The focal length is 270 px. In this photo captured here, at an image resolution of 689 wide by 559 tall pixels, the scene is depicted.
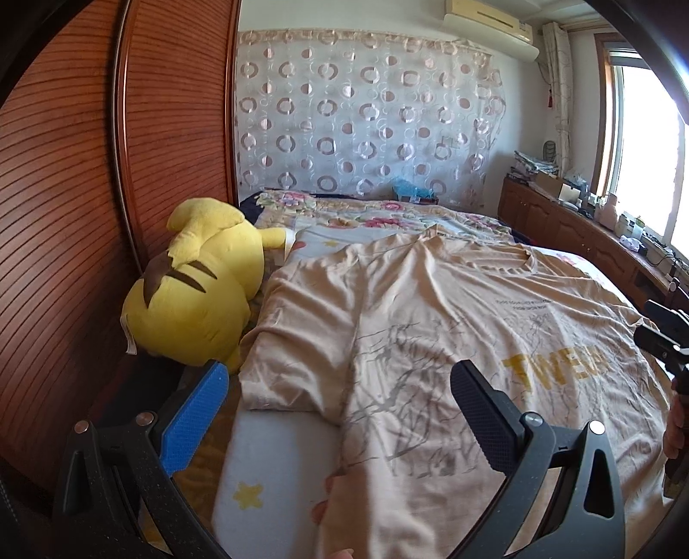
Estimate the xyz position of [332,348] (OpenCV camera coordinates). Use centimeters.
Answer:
(-0.5, 4.8, 22.0)

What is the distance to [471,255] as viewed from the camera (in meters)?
0.377

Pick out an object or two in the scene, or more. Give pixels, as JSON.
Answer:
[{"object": "window-side worktop", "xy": [588, 225]}]

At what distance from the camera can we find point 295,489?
12.5 centimetres

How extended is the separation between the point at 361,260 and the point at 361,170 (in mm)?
1811

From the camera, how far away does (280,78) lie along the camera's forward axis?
1.494m

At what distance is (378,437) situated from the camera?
0.486 feet

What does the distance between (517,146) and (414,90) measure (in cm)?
100.7

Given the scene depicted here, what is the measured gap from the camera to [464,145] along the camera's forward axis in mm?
1699

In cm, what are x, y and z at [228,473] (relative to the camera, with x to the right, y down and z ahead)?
(-6.9, 11.5, 12.8)

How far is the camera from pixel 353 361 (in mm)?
203

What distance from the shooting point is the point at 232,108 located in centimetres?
95.6

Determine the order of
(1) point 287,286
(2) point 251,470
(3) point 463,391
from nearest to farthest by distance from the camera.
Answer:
1. (3) point 463,391
2. (2) point 251,470
3. (1) point 287,286

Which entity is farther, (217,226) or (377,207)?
(377,207)

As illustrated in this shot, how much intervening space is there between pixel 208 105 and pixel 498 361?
3.882ft

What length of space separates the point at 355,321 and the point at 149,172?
2.412 feet

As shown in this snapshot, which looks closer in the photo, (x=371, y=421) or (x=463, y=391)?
(x=463, y=391)

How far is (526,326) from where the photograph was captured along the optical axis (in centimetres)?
24.7
